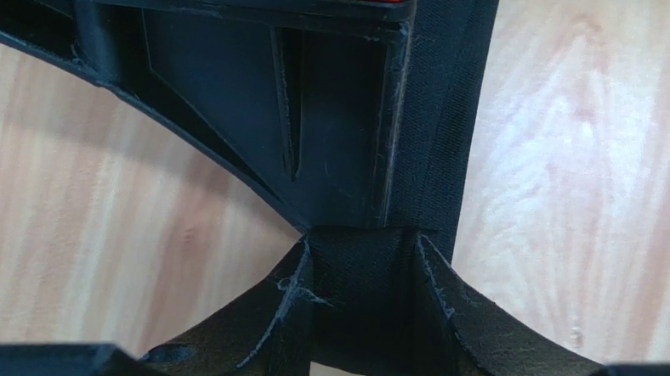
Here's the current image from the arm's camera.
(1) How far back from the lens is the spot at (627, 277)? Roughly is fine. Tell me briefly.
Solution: The spot at (627, 277) is at a depth of 16 centimetres.
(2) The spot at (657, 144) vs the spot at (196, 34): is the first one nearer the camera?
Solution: No
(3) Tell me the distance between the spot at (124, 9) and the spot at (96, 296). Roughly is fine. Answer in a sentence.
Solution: The distance separating the spot at (124, 9) and the spot at (96, 296) is roughly 10 centimetres.
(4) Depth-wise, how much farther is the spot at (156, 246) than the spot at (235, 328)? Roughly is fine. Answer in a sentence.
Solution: The camera's distance to the spot at (156, 246) is greater than its distance to the spot at (235, 328) by 9 centimetres.
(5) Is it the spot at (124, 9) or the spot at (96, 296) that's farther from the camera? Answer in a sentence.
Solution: Of the spot at (124, 9) and the spot at (96, 296), the camera is farther from the spot at (96, 296).
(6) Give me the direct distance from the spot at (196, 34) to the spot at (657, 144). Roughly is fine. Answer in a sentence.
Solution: The distance from the spot at (196, 34) to the spot at (657, 144) is 14 centimetres.
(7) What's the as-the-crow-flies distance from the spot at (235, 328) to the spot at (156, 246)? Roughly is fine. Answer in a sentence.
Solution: A straight line from the spot at (235, 328) to the spot at (156, 246) would be 10 centimetres long.
